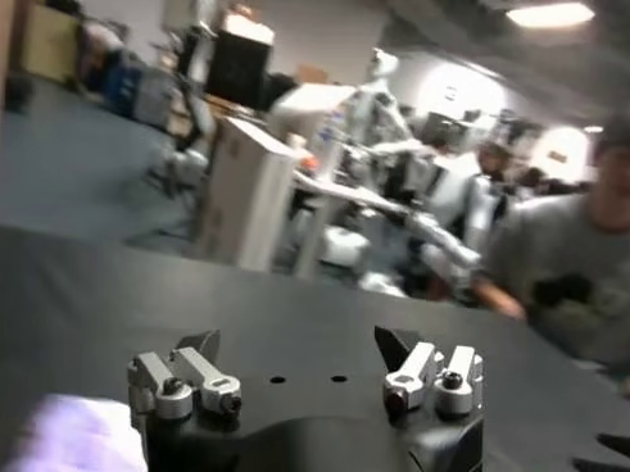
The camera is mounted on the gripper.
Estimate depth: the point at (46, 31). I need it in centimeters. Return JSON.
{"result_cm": 612.3}

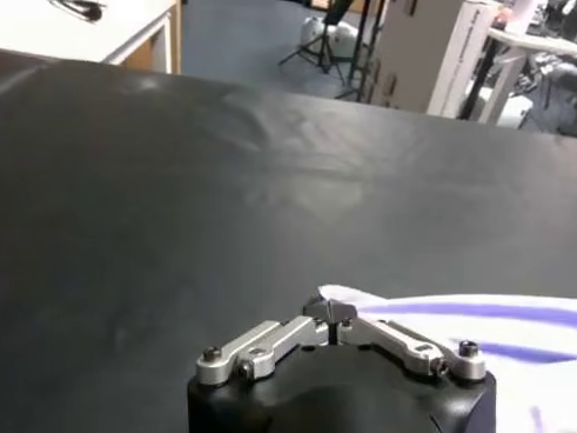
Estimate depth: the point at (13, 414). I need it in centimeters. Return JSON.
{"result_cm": 17.1}

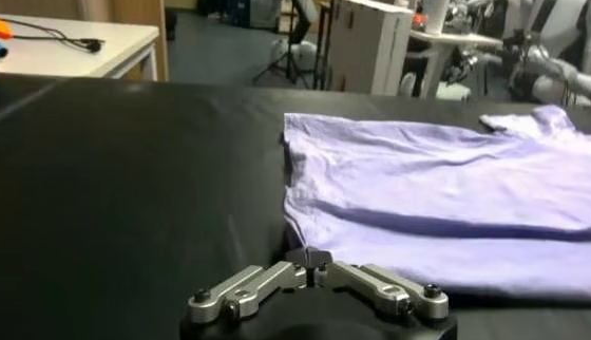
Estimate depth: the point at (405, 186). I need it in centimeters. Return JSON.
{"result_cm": 35.4}

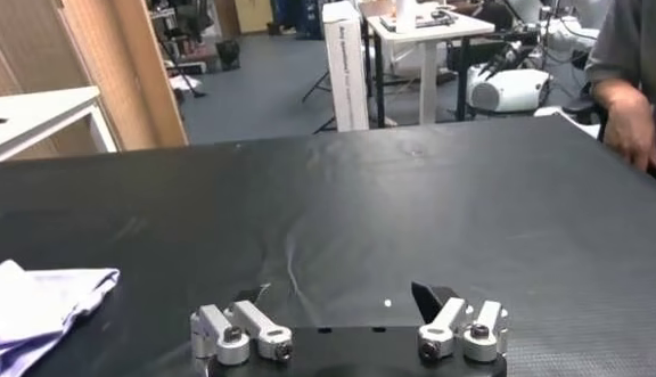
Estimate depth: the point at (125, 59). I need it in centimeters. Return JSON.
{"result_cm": 223.1}

